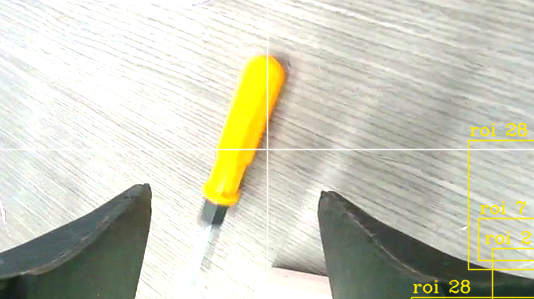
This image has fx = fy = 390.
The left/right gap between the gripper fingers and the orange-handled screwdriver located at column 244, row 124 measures 4 millimetres right.
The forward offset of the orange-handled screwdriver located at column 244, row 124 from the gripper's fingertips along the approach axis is 42 millimetres.
